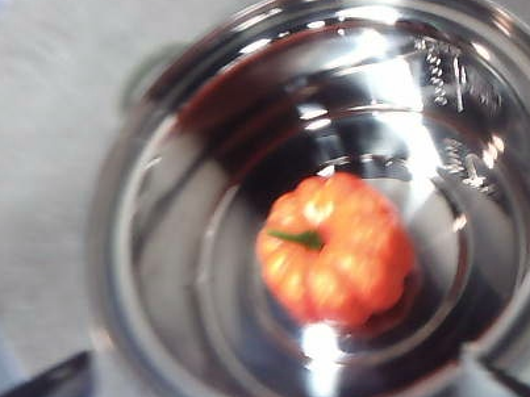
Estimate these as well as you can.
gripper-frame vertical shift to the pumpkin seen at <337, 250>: 1.2 in down
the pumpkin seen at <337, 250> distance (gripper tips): 6.3 in
